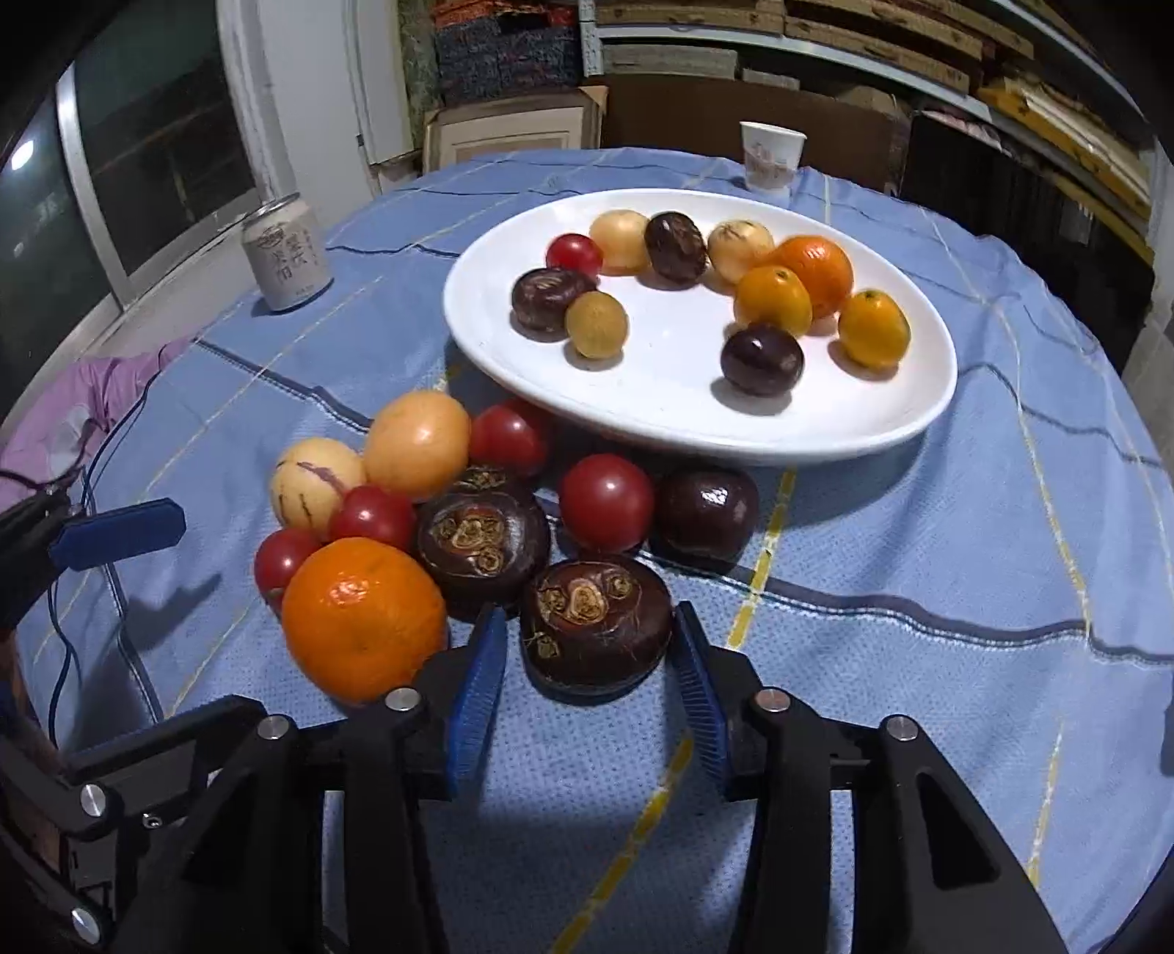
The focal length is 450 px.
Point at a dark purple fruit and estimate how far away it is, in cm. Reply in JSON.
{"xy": [596, 617], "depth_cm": 10.9}
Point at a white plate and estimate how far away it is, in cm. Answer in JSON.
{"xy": [666, 395], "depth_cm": 17.5}
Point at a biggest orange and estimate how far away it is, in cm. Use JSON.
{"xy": [365, 621], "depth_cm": 9.3}
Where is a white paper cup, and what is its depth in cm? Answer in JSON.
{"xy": [772, 150], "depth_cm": 34.2}
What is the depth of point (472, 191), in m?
0.422
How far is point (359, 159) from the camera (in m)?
1.013
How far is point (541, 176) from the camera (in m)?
0.441
